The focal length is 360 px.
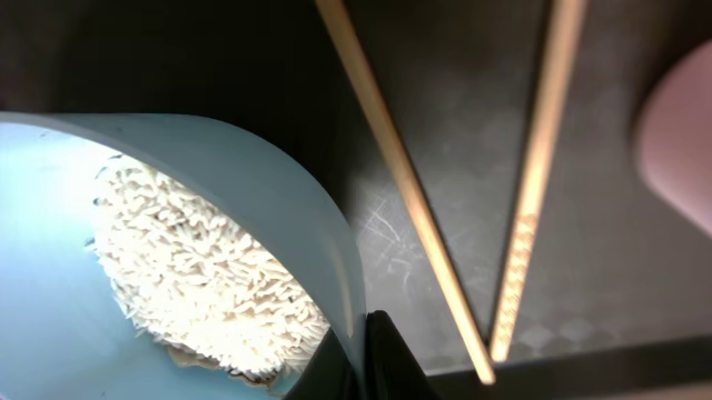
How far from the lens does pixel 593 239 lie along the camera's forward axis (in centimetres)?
13.6

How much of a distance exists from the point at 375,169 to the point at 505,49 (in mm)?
55

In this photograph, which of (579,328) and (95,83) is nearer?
(95,83)

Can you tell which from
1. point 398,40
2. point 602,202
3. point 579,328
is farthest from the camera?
point 579,328

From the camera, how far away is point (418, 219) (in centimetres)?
13.1

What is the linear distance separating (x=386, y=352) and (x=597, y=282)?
11.9cm

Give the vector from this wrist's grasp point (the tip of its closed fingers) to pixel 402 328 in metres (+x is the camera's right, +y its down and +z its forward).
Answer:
(0.020, 0.022, 0.061)

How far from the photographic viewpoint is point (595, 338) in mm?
157

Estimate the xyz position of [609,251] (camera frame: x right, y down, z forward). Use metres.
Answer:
(0.096, 0.020, 0.138)

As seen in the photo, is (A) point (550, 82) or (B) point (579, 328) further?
(B) point (579, 328)

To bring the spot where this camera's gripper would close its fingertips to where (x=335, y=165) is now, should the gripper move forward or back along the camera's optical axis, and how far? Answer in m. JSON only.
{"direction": "forward", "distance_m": 0.030}

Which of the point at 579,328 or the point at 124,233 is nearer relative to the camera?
the point at 124,233

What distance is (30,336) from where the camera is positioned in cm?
10.6

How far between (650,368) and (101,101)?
24.7cm

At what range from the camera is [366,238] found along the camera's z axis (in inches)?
5.40

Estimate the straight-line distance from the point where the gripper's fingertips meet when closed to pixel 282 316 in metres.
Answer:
0.036

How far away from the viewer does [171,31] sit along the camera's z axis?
108 millimetres

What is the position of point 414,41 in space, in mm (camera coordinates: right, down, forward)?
(17, -48, 108)

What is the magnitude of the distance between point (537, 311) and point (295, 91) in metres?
0.131

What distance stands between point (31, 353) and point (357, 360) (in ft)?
0.342

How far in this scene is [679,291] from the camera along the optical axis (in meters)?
0.145

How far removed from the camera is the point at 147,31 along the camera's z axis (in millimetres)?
108

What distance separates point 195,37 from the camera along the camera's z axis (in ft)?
0.356

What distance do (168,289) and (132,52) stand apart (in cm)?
7.8

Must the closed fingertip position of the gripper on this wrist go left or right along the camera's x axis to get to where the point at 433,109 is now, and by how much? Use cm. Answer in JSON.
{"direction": "right", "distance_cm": 2.5}

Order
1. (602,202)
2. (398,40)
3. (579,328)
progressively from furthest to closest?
1. (579,328)
2. (602,202)
3. (398,40)

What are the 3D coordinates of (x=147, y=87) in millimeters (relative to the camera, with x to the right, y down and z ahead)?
(-68, -37, 115)
